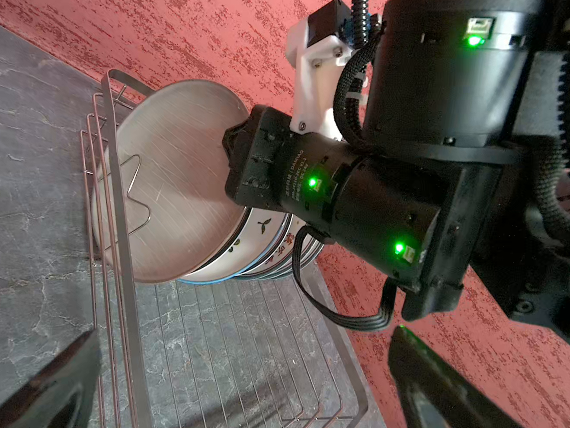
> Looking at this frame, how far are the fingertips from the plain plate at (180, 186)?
Something like 21.8 centimetres.
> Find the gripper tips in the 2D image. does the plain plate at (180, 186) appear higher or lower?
The plain plate at (180, 186) is higher in the 2D image.
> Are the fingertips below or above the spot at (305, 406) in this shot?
The fingertips appear above the spot at (305, 406) in the shot.
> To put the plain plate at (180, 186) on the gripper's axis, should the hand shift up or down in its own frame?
Move the gripper down.
